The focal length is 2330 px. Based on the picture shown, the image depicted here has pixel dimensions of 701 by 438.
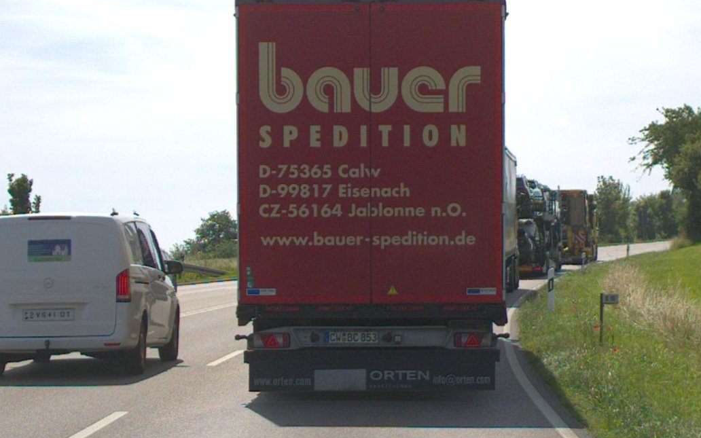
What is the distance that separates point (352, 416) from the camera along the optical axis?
66.2ft

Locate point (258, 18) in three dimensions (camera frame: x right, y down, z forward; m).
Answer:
(-0.86, -1.85, 21.63)

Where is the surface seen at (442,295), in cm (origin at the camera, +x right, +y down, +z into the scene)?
(86, 70, 2168)

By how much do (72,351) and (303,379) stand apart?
399 centimetres

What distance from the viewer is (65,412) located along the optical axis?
21.1 m

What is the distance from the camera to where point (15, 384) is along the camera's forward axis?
82.7 feet

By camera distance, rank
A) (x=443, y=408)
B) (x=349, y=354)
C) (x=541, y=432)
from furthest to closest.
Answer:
(x=349, y=354)
(x=443, y=408)
(x=541, y=432)

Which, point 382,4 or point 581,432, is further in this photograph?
point 382,4

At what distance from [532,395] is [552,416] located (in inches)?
110

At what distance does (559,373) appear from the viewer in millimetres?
26818

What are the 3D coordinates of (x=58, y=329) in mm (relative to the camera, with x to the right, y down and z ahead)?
(-3117, 1174, 24896)

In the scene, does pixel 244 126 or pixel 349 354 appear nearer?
pixel 244 126

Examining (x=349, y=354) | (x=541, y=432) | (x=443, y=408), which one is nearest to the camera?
(x=541, y=432)

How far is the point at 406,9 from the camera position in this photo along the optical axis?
71.1 feet

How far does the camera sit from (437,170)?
2154 centimetres

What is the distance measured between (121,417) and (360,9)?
4.55 m

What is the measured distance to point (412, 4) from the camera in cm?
2158

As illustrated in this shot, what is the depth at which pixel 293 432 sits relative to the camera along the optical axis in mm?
18596

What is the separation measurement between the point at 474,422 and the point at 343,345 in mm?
2365

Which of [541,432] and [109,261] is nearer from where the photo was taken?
[541,432]

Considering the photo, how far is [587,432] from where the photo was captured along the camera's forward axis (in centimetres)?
1861

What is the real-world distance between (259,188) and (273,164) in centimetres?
25

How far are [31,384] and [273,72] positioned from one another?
17.8 feet
